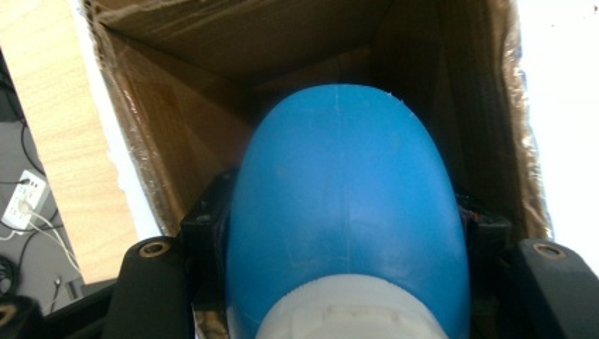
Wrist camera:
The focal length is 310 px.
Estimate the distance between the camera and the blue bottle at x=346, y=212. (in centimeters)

6.7 cm from the camera.

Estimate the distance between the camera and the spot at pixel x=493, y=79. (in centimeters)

7.8 cm from the camera.

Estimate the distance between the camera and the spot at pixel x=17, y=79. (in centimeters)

27.8 cm from the camera.

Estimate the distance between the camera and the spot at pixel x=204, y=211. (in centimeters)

7.7 cm from the camera.

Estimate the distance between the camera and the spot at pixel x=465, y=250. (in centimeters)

7.4 cm from the camera.

